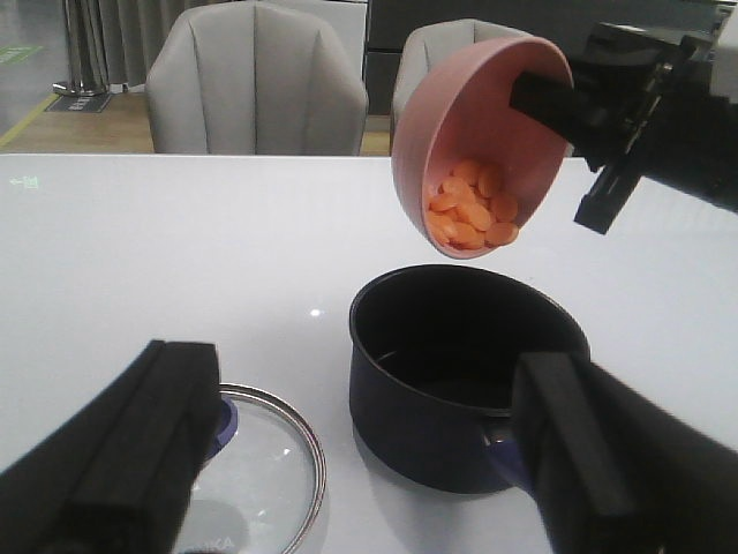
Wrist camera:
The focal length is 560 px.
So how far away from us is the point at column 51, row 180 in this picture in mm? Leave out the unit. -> 746
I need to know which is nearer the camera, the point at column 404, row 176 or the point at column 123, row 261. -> point at column 404, row 176
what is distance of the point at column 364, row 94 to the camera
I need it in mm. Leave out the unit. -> 1247
